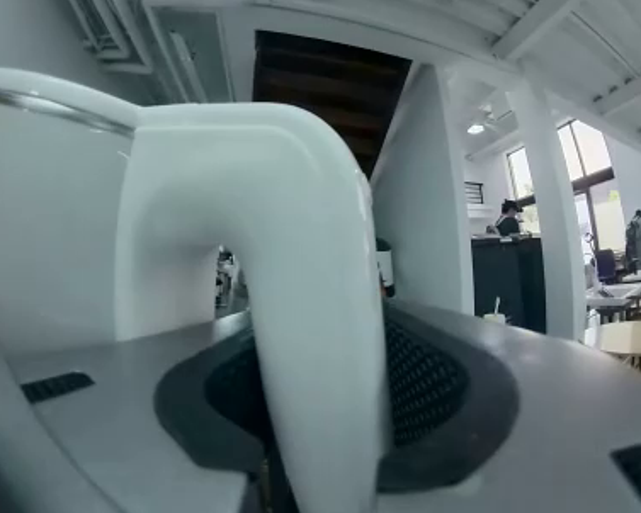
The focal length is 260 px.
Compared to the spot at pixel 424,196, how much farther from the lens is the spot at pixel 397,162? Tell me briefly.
The gap is 1.4 feet.
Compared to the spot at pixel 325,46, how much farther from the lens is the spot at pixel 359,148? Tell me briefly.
The gap is 2.6 feet.
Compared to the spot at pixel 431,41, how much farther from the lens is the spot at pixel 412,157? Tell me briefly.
The gap is 2.3 feet.
